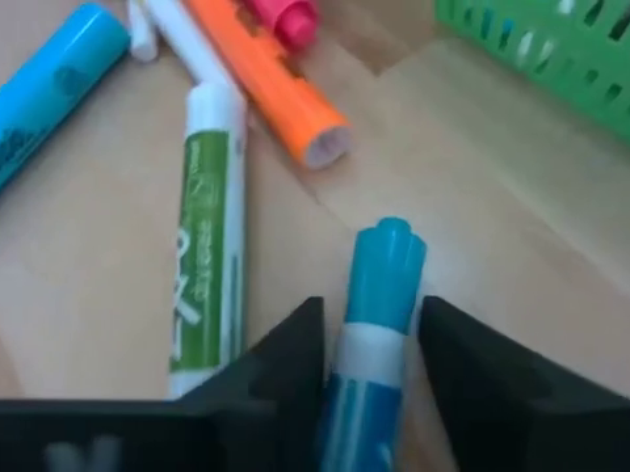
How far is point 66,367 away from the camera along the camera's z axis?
10.4 centimetres

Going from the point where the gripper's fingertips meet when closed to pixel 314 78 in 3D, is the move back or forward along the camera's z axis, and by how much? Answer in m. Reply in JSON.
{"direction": "forward", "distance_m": 0.023}

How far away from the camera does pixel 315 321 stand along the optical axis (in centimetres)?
9.1

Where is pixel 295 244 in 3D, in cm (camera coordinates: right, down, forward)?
(-0.5, 0.2, 10.6)

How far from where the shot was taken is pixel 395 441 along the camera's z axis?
0.280 ft

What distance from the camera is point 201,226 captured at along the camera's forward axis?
0.098 m

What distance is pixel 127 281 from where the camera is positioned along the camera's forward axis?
0.364 ft

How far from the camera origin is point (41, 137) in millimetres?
130

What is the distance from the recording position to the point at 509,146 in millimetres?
116

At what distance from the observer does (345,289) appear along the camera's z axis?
0.102 m

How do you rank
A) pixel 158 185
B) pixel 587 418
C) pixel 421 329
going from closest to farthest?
pixel 587 418
pixel 421 329
pixel 158 185

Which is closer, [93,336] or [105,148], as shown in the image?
[93,336]

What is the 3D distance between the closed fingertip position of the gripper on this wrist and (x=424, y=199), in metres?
0.032

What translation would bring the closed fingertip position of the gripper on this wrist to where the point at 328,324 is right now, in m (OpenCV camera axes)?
(-0.012, 0.001, -0.010)

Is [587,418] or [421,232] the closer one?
[587,418]

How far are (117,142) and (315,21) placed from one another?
7.1 centimetres

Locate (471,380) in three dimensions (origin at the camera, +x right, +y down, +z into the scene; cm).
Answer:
(2.8, 2.6, 7.5)

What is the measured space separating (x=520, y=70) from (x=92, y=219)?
0.131 meters

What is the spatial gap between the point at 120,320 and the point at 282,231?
46 millimetres

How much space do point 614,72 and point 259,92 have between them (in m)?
0.090

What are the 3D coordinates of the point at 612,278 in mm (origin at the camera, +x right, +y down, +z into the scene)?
(72, 10, 99)

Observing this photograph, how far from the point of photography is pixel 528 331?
9.7 cm

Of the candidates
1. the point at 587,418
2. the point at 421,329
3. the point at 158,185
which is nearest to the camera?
the point at 587,418

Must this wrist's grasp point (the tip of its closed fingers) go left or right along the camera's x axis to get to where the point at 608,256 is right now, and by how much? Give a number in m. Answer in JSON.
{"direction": "right", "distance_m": 0.057}

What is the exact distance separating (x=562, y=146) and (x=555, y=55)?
2.4 centimetres

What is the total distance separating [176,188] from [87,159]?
0.030 metres

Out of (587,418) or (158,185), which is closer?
(587,418)
